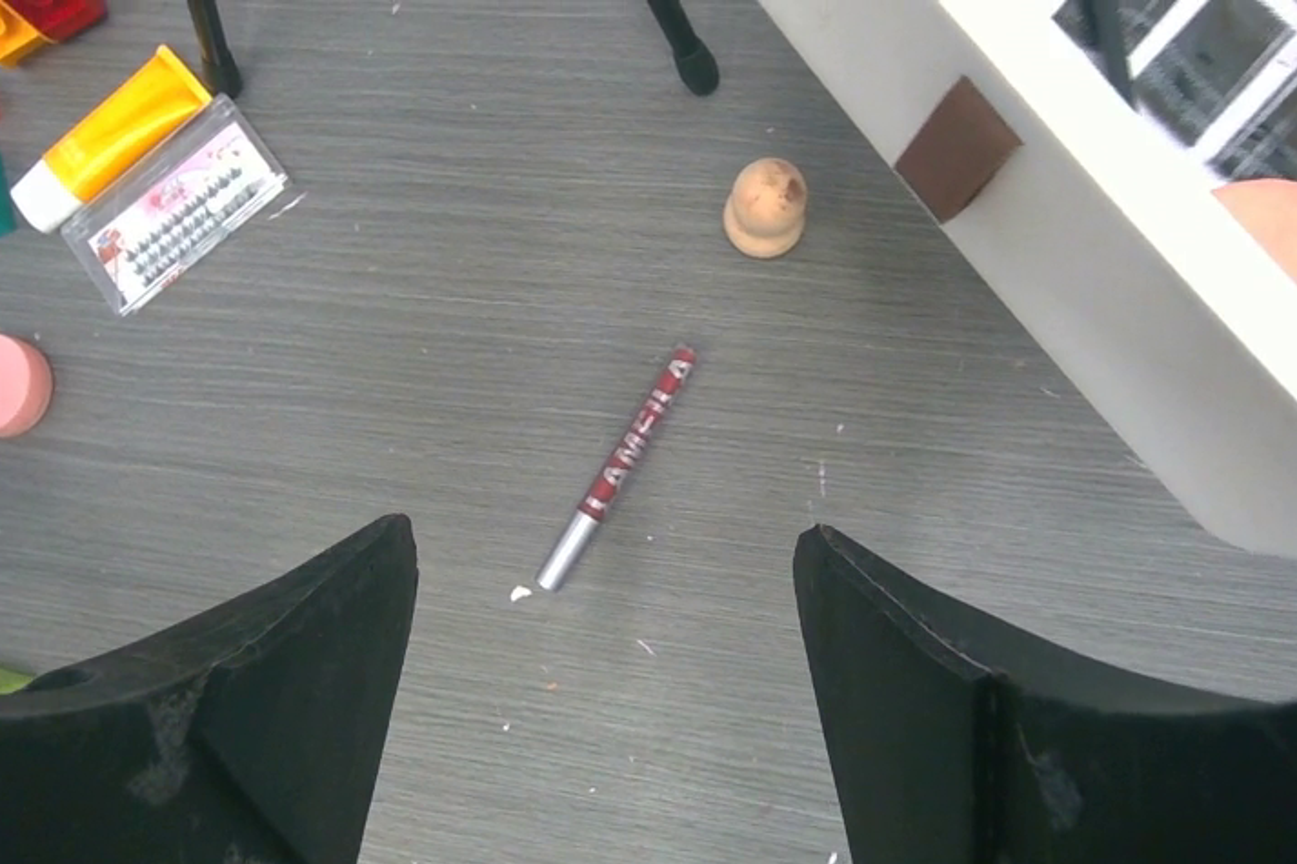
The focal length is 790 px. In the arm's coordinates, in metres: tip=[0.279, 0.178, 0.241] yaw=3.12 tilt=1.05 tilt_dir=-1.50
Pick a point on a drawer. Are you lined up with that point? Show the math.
Drawer: at (1246, 401)
Spot straight below the gripper: (681, 563)
Offset right in the picture: about 0.128 m
Offset up in the picture: about 0.029 m
Picture right, in the arm's axes = (cos(yaw), sin(yaw)) = (cos(3.12), sin(3.12)) = (-1.000, 0.022)
Picture up, in the arm's axes = (-sin(yaw), cos(yaw)) = (-0.022, -1.000)
Move = offset right * picture right + offset up * picture up = 0.128 * (-1.000, 0.022) + 0.029 * (-0.022, -1.000) = (-0.129, -0.026) m
Goal = tip + move = (0.279, 0.178) + (-0.129, -0.026) = (0.150, 0.152) m
Distance to move = sqrt((-0.129)^2 + (-0.026)^2) = 0.132 m
Lined up (within 0.02 m)? 0.132 >= 0.02, so no
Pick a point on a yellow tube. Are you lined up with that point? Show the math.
Yellow tube: at (164, 95)
Spot straight below the gripper: (681, 563)
Offset right in the picture: about -0.274 m
Offset up in the picture: about 0.250 m
Picture right, in the arm's axes = (cos(yaw), sin(yaw)) = (cos(3.12), sin(3.12)) = (-1.000, 0.022)
Picture up, in the arm's axes = (-sin(yaw), cos(yaw)) = (-0.022, -1.000)
Move = offset right * picture right + offset up * picture up = -0.274 * (-1.000, 0.022) + 0.250 * (-0.022, -1.000) = (0.269, -0.256) m
Goal = tip + move = (0.279, 0.178) + (0.269, -0.256) = (0.548, -0.078) m
Distance to move = sqrt(0.269^2 + (-0.256)^2) = 0.371 m
Lined up (within 0.02 m)? 0.371 >= 0.02, so no
